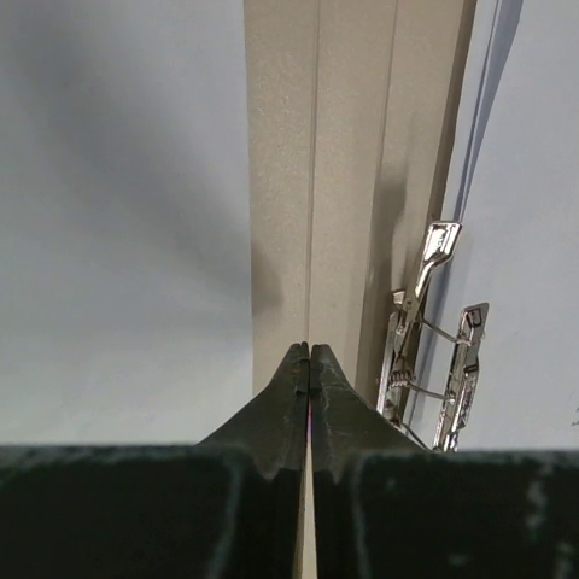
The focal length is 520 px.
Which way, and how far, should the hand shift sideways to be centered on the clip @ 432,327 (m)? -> 0.042 m to the right
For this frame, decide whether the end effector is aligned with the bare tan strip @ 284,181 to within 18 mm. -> nope
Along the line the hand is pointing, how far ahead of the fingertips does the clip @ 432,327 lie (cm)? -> 2.4 cm
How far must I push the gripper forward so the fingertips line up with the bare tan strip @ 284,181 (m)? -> 0.030 m
